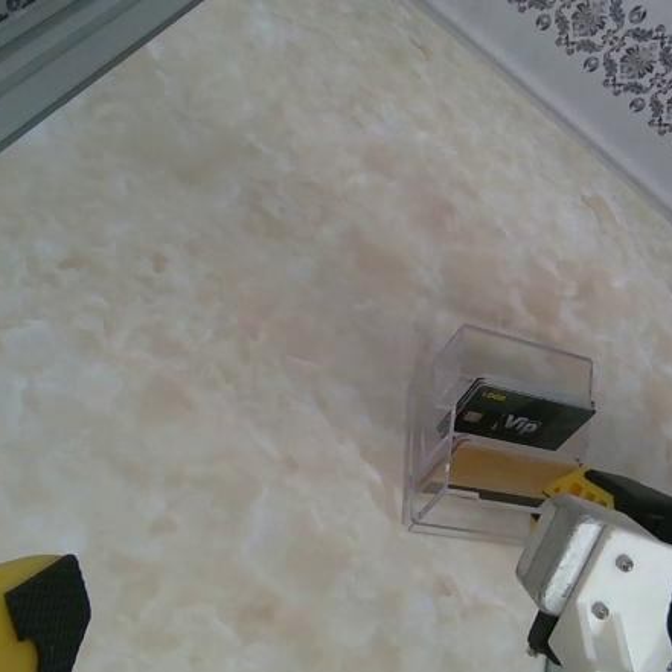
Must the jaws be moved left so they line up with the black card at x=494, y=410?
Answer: No.
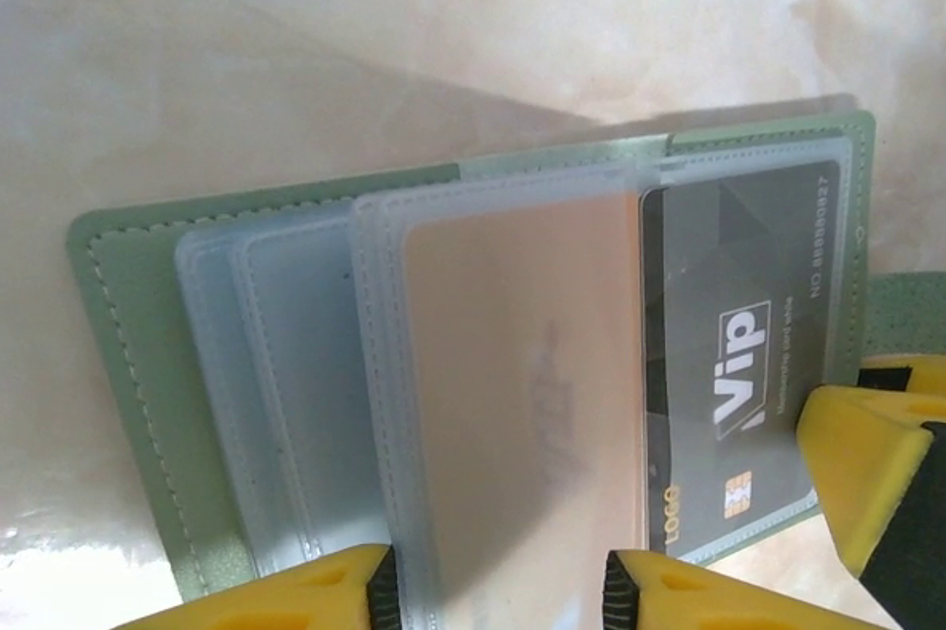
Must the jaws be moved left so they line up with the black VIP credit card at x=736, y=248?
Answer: No.
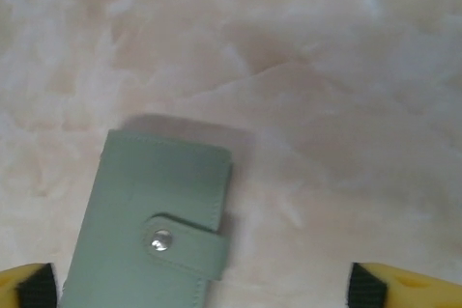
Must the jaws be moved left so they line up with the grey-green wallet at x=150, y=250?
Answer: Yes.
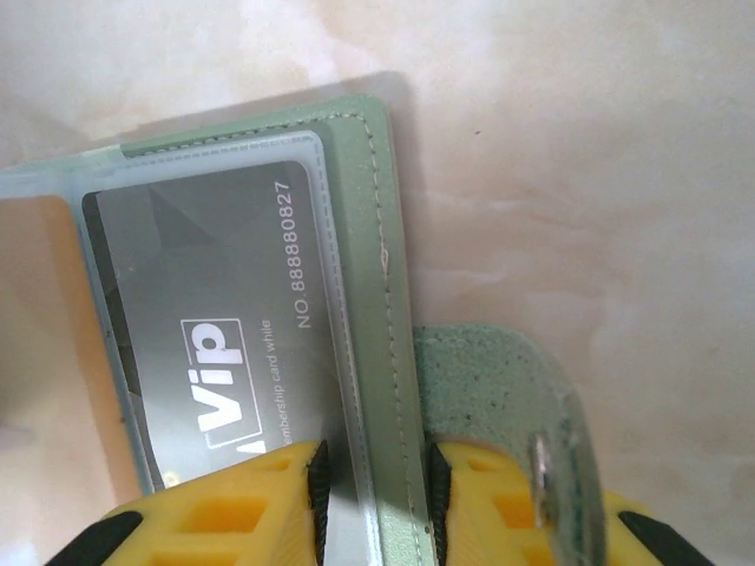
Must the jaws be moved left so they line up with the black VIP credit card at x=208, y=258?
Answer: Yes.
